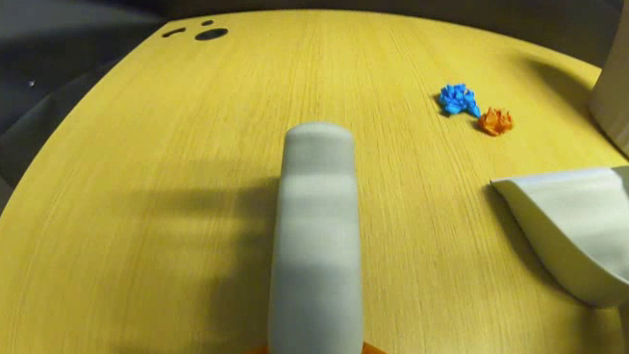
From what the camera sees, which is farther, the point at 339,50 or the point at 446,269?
the point at 339,50

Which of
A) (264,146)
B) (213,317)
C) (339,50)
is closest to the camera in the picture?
(213,317)

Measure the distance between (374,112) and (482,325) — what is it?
8.68 inches

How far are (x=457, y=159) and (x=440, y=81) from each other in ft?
0.465

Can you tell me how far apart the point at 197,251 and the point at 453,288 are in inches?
6.56

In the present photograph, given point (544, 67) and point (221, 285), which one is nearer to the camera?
point (221, 285)

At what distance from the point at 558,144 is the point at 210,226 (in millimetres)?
356

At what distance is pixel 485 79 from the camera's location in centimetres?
34.5

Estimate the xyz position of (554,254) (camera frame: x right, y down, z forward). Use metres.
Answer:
(0.173, 0.057, 0.164)

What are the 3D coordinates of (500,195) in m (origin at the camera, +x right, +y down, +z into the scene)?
(0.150, 0.013, 0.216)

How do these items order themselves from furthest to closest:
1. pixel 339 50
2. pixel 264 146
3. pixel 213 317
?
pixel 339 50
pixel 264 146
pixel 213 317

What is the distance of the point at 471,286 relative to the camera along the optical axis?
167mm

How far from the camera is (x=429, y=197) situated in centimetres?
21.4

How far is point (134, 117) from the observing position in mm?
280

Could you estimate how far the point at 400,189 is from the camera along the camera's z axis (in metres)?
0.219

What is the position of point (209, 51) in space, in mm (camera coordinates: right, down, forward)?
(-142, -198, 373)

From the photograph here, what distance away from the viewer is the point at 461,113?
28.8 centimetres

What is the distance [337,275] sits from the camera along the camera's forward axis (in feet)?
0.345

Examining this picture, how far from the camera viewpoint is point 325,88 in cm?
30.2

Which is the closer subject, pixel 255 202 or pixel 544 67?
pixel 255 202

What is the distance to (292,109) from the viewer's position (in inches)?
10.98

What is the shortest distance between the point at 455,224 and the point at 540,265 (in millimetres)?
80

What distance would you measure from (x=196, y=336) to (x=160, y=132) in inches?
8.16
